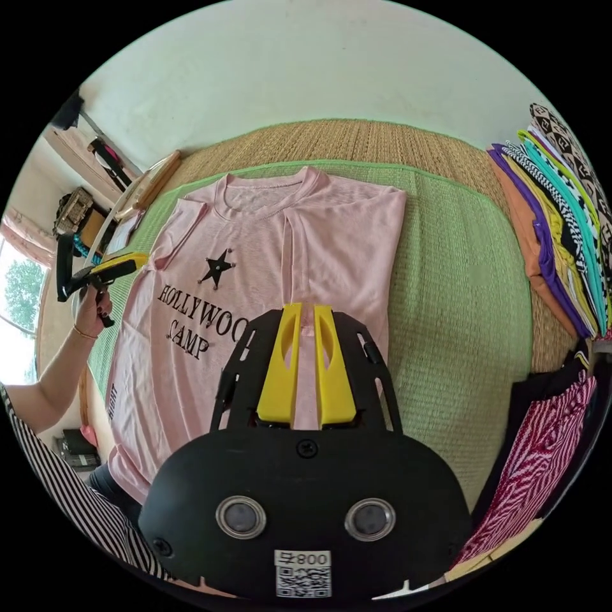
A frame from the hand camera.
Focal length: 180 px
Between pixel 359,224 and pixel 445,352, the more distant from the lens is pixel 359,224.
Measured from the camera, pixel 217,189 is 12 in away.
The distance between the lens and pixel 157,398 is 8 in.
